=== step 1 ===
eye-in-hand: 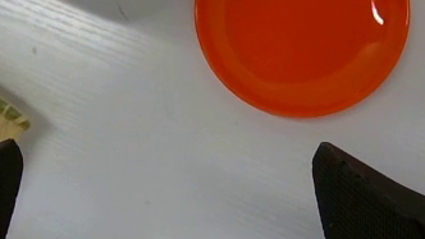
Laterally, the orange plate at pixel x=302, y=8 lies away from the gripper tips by 8.9 centimeters right.
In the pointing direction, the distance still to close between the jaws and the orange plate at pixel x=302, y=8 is 19.6 centimeters.
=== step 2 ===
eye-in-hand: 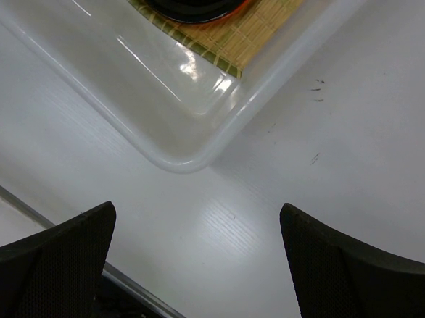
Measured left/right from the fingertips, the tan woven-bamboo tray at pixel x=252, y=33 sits 5.3 centimeters right.
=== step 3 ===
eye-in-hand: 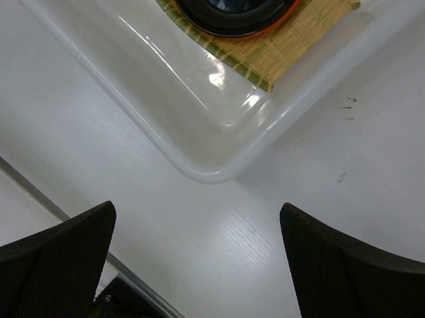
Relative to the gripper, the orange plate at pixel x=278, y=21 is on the right.
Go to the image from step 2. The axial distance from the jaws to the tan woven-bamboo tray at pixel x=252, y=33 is 23.5 centimeters.
